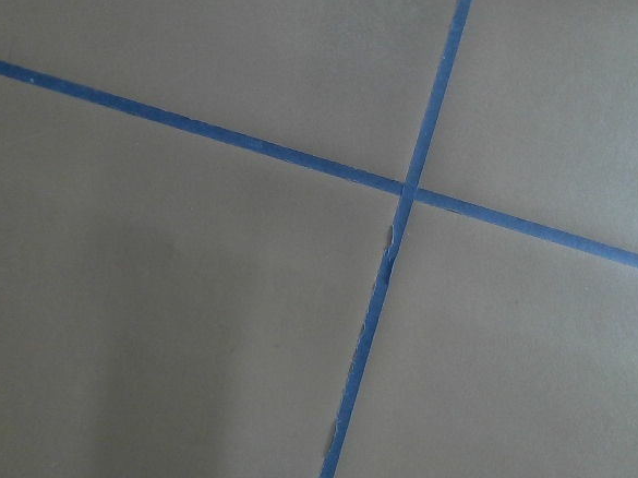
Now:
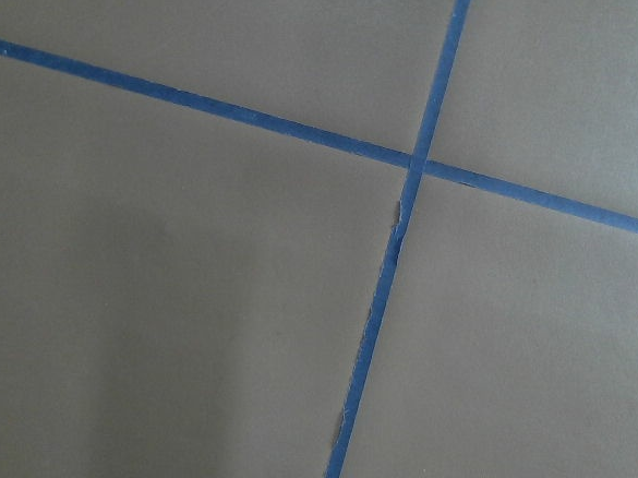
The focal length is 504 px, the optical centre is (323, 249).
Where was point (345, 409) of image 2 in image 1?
[337, 420]
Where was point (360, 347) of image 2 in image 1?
[353, 361]
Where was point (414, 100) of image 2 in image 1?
[407, 134]
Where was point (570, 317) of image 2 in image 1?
[549, 336]
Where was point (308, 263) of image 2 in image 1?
[306, 281]
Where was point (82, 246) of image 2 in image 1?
[96, 260]
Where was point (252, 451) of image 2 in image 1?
[249, 458]
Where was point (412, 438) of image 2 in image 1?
[401, 448]
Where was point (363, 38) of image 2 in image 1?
[361, 76]
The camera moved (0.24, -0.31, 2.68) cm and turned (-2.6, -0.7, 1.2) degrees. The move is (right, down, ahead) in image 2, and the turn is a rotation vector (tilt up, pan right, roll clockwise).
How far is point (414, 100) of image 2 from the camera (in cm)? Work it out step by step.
Match in image 1: (407, 134)
Lens distortion: small
Corrected for the turn = (407, 134) rotated by (2.6, 0.7, -1.2) degrees = (412, 108)
Parallax in y = 108 - 100 = 8 px, too small to triangulate
Depth by eye ≈ 35.1 cm
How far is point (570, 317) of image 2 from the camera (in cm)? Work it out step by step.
Match in image 1: (549, 336)
Lens distortion: small
Corrected for the turn = (549, 336) rotated by (2.6, 0.7, -1.2) degrees = (556, 308)
Parallax in x = 556 - 570 = -14 px
Pixels from centre = 556 - 323 = 233 px
Depth = (focal length * move right - pixels from centre * move ahead) / parallax = (504 * 0.24 - 233 * 2.68) / (-14) = (120.96 - 624.44) / (-14) = -503.48 / (-14) = 36.0 cm
